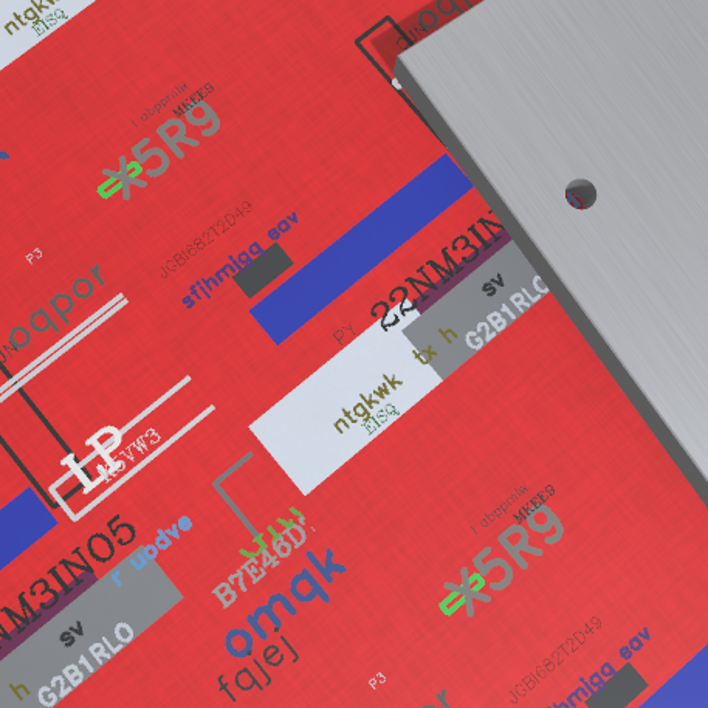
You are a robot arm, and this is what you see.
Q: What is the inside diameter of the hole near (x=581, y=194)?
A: 1cm
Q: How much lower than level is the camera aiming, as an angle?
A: 81 deg
